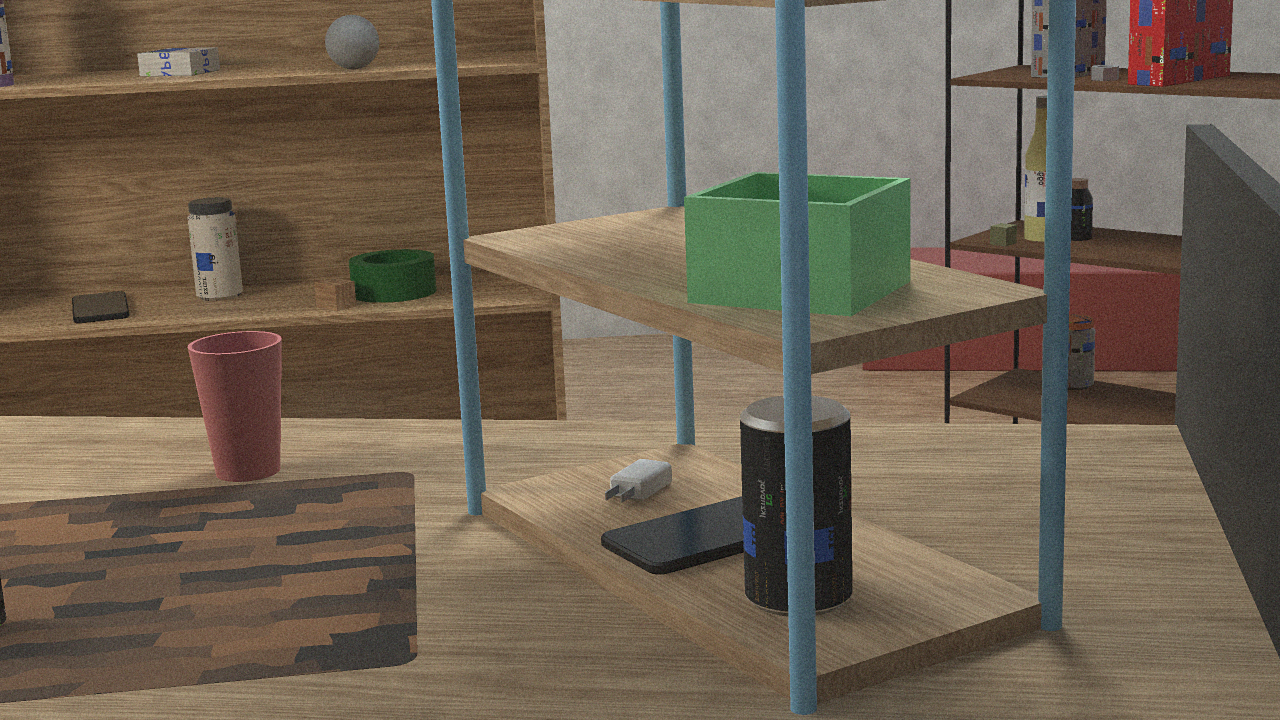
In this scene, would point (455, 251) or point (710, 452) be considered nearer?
point (455, 251)

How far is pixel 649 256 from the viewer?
115.5 cm

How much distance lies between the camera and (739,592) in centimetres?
108.7

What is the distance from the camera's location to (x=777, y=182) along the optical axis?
3.514ft

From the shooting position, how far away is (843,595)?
3.450ft

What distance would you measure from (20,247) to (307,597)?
1408mm

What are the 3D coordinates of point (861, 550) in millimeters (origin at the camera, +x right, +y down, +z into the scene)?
(146, 125, 1147)

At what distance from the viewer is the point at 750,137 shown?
446.5cm

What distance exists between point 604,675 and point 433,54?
1.481 m

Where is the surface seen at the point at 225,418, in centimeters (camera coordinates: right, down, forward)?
(-32.7, 4.6, 137.4)

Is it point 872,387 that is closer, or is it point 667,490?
point 667,490

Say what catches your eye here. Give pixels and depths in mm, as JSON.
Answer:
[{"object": "charger", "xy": [639, 480], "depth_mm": 1253}, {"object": "can", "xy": [771, 504], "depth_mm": 1029}]

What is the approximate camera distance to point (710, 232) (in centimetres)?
100.1

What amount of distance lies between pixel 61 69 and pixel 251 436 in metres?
1.137

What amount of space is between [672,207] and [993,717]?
0.522 m

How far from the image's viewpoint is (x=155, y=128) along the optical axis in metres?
2.348

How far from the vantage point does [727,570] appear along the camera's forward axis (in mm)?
1123

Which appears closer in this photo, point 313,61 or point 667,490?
point 667,490
